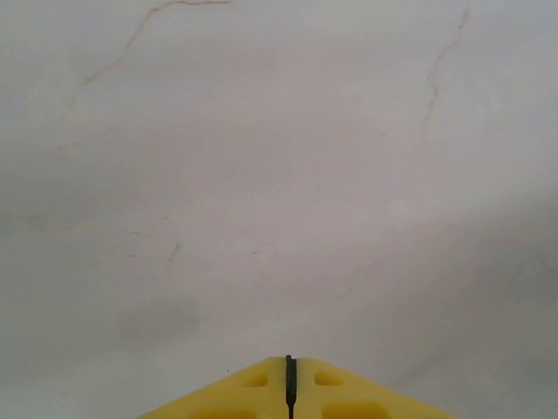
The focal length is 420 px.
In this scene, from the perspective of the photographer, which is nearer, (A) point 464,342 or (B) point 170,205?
(B) point 170,205

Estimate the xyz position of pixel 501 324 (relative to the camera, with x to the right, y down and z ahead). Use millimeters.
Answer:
(118, 60, 217)

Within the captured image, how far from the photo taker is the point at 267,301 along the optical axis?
188mm

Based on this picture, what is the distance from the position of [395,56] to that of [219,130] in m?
0.11

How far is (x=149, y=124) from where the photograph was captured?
19.4cm

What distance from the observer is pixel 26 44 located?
188 mm

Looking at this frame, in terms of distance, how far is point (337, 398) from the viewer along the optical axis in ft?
0.23

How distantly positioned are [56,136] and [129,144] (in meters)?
0.03

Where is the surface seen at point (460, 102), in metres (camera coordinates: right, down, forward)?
(0.106, -0.062, 0.245)

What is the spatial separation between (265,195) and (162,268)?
2.26 inches

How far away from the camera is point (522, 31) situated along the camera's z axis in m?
0.27

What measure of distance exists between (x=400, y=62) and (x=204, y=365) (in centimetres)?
19.1

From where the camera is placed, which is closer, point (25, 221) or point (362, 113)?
point (25, 221)

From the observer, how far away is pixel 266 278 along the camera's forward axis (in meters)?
0.19

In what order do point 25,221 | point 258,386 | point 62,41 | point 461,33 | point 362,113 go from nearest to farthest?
point 258,386
point 25,221
point 62,41
point 362,113
point 461,33

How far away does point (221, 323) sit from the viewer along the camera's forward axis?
180 millimetres

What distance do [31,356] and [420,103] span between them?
0.733ft

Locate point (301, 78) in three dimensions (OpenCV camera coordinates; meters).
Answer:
(0.012, -0.068, 0.221)

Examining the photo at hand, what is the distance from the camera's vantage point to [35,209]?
0.17m

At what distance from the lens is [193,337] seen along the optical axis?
17.6 cm

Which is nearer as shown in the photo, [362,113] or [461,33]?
[362,113]

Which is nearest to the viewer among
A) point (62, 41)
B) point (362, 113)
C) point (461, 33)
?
point (62, 41)

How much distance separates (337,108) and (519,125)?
120 millimetres
